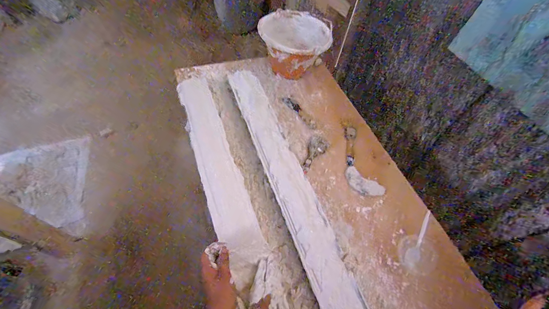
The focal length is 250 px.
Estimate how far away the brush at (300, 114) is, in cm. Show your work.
Opposite edges: (284, 97), (316, 128)
Real span across the line of sight ≈ 16.4 cm
Span in pixels = √((316 - 284)² + (128 - 97)²) = 45 px
Distance = focal length × real span / span in pixels = 250 × 16.4 / 45 = 91.1 cm
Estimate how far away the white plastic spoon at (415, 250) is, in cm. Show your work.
Opposite edges: (430, 212), (405, 263)
Real span across the line of sight ≈ 15.7 cm
Span in pixels = √((430 - 405)² + (263 - 212)²) = 57 px
Distance = focal length × real span / span in pixels = 250 × 15.7 / 57 = 68.9 cm
